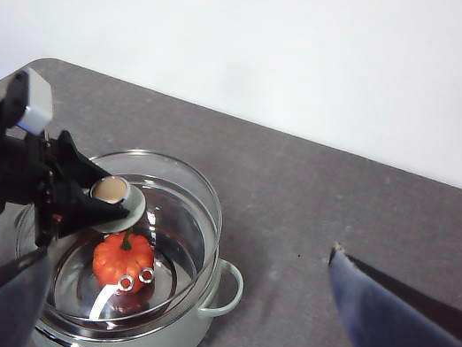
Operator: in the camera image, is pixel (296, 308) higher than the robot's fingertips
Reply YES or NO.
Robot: NO
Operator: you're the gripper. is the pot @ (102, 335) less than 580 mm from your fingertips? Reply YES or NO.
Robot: YES
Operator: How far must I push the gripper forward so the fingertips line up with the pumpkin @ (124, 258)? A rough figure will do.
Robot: 31 cm
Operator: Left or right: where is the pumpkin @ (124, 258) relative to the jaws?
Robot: Left
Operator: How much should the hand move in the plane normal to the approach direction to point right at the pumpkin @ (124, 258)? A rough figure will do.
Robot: 8 cm to the left and 19 cm down
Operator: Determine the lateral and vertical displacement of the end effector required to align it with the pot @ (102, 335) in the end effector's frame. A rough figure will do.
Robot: 9 cm to the left and 22 cm down
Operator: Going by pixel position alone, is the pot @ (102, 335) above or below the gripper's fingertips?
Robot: Below
